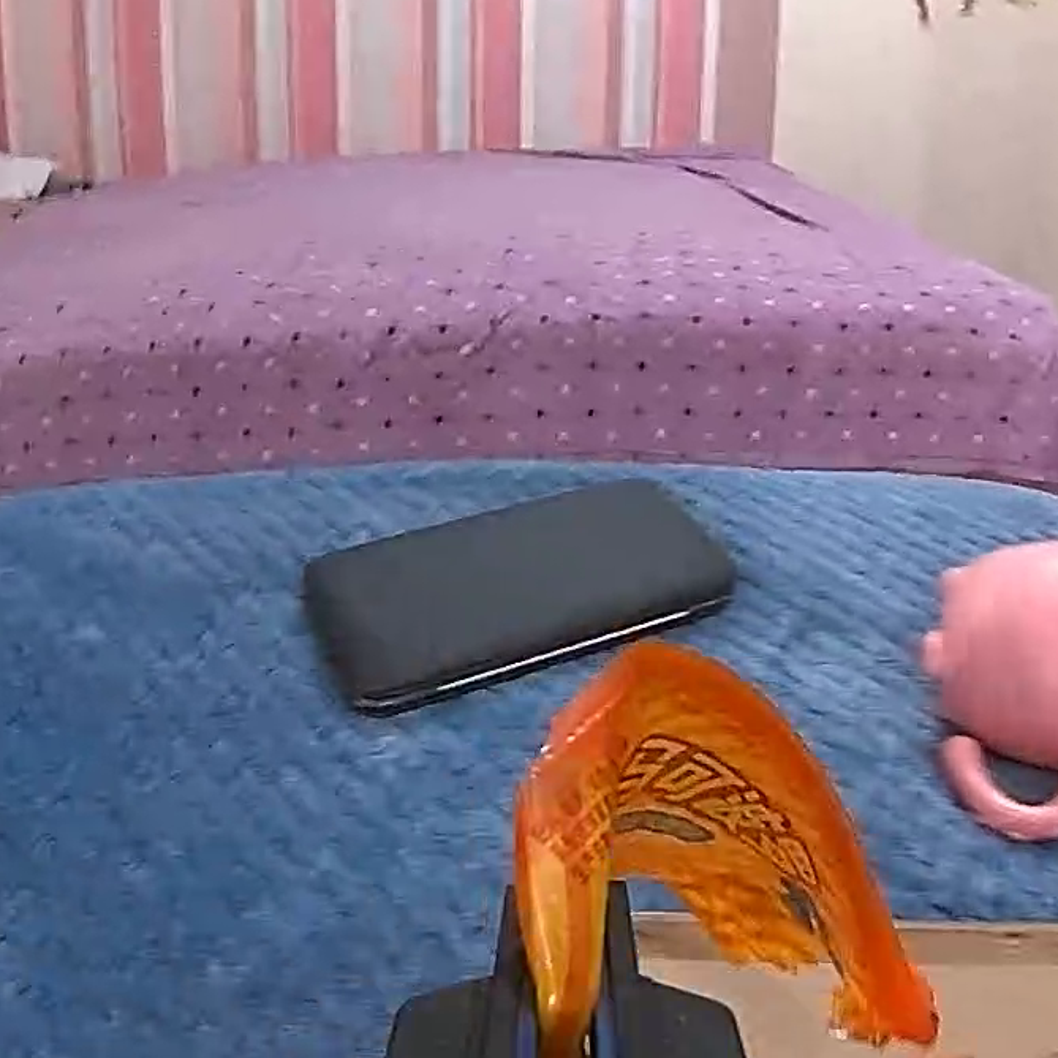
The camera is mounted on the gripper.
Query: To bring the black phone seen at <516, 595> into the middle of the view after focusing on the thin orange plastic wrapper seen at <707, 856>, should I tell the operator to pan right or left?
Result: Left.
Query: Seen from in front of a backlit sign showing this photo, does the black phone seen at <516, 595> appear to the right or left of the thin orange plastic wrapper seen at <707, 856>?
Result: Left.
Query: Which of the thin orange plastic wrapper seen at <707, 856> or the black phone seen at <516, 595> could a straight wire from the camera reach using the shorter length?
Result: The thin orange plastic wrapper.
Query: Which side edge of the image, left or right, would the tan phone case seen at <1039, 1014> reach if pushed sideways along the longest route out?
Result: Left.
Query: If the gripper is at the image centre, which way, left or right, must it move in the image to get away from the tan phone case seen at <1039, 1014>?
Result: Left.
